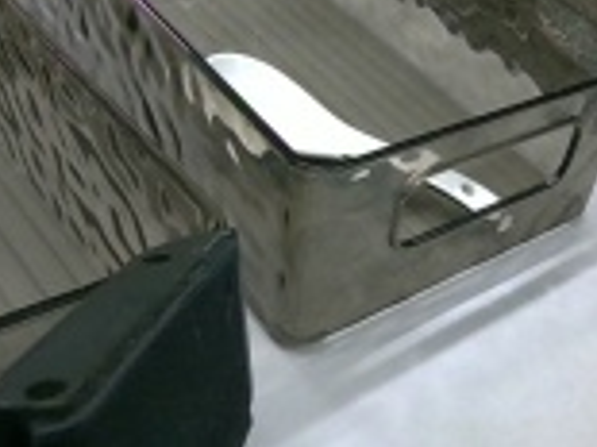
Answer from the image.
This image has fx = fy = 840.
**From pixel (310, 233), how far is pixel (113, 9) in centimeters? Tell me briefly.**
Estimated: 11.5 cm.

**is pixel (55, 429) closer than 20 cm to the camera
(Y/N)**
Y.

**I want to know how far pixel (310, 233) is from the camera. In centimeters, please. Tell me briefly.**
24.2 cm from the camera.

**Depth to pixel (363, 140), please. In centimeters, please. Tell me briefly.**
35.1 cm.

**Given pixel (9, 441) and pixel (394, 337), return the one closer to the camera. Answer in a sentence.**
I'd say pixel (9, 441).

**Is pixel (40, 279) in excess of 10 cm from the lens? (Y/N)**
Y.

